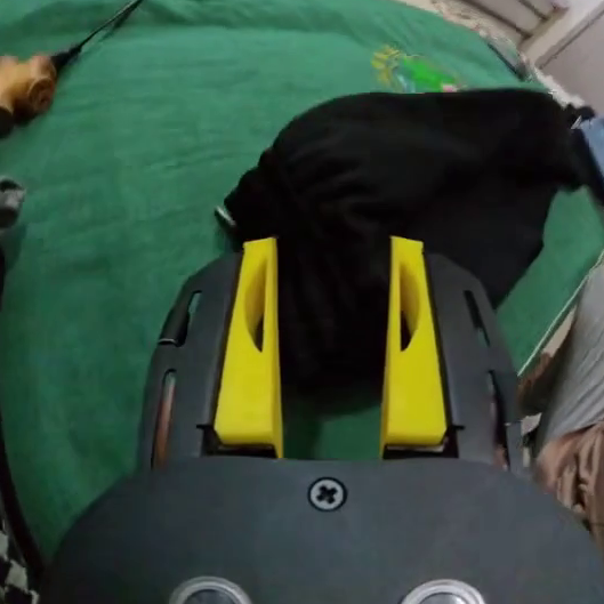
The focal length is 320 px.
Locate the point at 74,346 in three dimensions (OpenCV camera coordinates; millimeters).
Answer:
(-155, 36, 192)

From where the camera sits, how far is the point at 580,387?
1.397 feet

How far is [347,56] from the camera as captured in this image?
1.209 feet

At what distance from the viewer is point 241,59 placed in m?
0.299

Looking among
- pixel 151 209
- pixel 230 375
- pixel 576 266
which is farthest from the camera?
pixel 576 266

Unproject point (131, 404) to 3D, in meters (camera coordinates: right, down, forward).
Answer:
(-0.114, 0.071, 0.198)

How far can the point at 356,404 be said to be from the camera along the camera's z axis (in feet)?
0.829

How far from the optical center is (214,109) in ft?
0.880

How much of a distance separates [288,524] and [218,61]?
0.396 m

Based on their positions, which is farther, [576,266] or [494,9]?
[494,9]

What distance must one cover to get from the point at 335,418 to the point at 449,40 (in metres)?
0.789

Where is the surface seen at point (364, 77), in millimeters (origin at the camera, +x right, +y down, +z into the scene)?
(82, -307, 365)

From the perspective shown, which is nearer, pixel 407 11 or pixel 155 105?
pixel 155 105

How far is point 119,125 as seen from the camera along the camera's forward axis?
234mm

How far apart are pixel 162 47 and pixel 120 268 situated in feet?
0.859

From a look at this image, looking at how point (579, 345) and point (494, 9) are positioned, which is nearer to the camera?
point (579, 345)

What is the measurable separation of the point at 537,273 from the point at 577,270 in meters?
0.165

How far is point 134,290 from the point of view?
0.214m

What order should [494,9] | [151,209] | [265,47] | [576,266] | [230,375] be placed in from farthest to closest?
[494,9] → [576,266] → [265,47] → [151,209] → [230,375]

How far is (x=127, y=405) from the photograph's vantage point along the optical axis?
0.196m

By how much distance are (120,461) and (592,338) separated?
0.659m

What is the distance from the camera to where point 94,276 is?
20.6 centimetres

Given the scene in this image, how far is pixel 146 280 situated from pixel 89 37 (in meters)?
0.289
